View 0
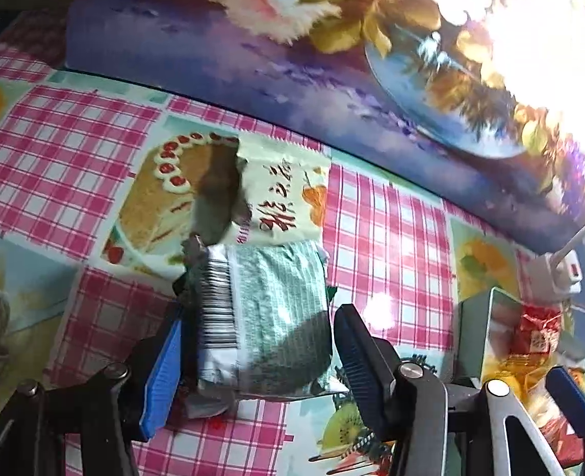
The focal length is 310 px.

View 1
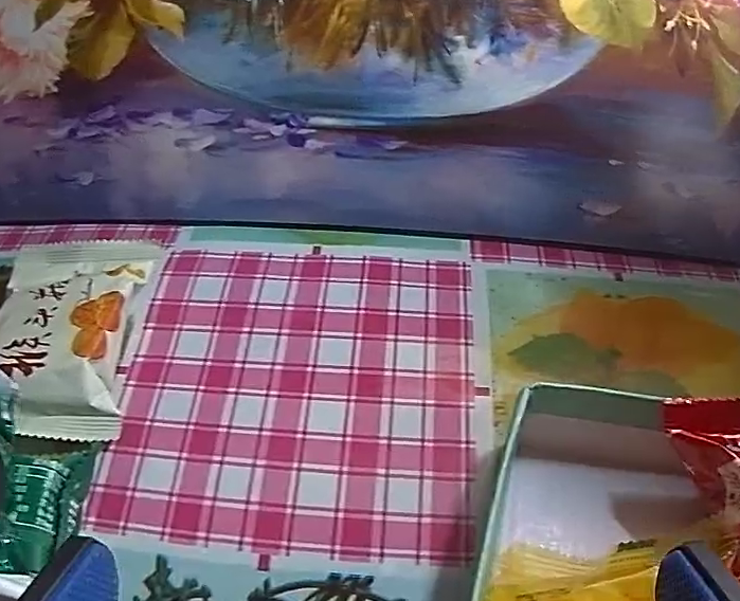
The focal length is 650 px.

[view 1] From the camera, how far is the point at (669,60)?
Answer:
~21.8 centimeters
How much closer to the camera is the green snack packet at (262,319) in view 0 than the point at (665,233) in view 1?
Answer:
14.5 centimeters
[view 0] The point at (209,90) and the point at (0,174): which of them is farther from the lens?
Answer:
the point at (209,90)
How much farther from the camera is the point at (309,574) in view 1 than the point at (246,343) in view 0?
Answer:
7.1 centimeters
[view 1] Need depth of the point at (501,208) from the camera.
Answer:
~26.0 centimeters
